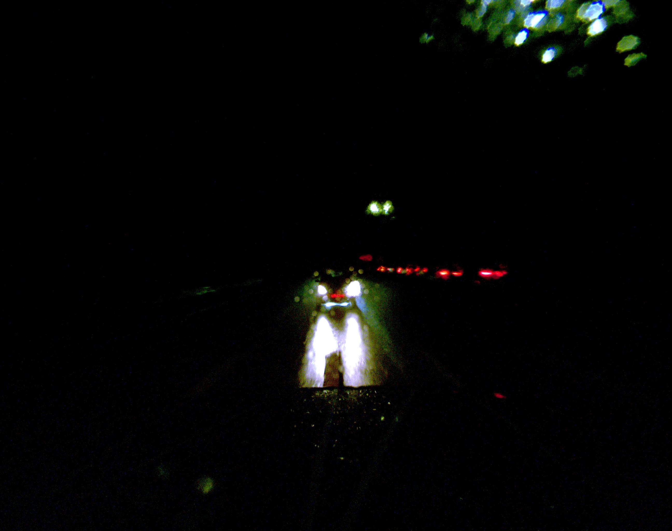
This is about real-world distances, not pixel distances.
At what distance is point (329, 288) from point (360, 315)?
5.33 feet

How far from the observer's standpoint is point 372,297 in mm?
12319

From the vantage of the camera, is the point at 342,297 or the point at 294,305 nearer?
the point at 342,297

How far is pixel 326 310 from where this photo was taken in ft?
28.7

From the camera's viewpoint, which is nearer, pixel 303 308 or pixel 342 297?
pixel 342 297

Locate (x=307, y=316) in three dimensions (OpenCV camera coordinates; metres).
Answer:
(-1.01, 1.65, 8.00)

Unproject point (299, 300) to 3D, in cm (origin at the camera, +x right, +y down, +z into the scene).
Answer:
(-194, 164, 1215)

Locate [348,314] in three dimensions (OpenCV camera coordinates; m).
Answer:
(0.41, 1.71, 8.66)

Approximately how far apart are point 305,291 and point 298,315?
335 inches

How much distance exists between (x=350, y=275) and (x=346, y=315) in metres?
3.52

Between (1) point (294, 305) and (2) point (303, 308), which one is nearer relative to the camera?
(2) point (303, 308)

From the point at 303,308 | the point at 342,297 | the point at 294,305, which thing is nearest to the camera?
the point at 342,297

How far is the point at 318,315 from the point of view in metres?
8.08

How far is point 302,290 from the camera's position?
17.2 m

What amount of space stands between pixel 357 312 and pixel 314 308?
189 centimetres

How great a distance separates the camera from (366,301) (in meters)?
10.9

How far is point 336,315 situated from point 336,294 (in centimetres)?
83

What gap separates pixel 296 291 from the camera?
16583mm

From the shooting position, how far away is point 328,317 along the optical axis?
28.8ft

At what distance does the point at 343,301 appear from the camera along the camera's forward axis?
8.98 m

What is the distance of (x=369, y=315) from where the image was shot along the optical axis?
311 inches

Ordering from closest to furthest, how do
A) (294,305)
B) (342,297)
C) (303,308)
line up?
(342,297) < (303,308) < (294,305)

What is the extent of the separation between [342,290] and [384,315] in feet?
7.05
